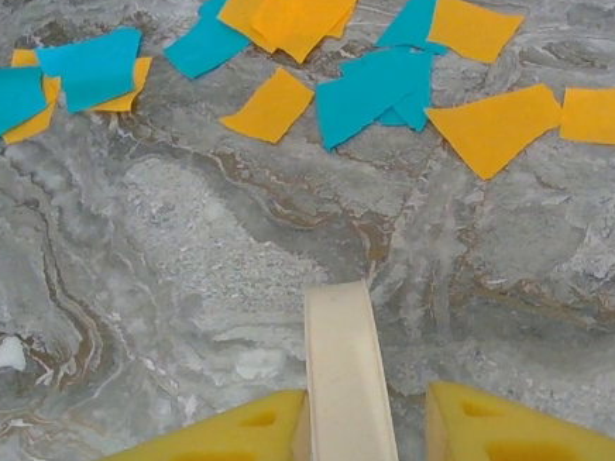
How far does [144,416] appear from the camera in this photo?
0.275 meters

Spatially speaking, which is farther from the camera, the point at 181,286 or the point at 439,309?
the point at 181,286

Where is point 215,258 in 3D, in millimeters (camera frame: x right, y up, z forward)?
(-49, -15, 307)

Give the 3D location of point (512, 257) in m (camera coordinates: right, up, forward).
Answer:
(0.106, -0.014, 0.276)

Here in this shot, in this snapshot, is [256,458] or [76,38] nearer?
[256,458]

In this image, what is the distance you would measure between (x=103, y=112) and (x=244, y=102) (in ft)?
0.308

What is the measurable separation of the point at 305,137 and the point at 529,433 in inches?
10.87

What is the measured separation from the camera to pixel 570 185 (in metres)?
0.288

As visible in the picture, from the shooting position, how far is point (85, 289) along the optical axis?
31.2 centimetres

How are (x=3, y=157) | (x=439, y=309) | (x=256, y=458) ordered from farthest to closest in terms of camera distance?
(x=3, y=157) → (x=439, y=309) → (x=256, y=458)

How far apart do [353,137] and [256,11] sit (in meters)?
0.126

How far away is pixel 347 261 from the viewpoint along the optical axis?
292mm

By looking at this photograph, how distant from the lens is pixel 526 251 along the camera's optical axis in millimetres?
276

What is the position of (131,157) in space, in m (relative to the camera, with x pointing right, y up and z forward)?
(-0.107, 0.045, 0.348)

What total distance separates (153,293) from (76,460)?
0.275 feet

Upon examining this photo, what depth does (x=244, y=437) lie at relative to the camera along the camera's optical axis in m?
0.075

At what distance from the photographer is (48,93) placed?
15.05 inches

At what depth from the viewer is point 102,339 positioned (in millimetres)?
297

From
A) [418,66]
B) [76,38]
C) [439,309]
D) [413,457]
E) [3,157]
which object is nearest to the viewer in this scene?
[413,457]

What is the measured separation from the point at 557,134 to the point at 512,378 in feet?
0.471

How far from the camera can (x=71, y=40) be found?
405mm

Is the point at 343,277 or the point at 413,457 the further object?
the point at 343,277

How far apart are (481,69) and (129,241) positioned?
23.5 cm
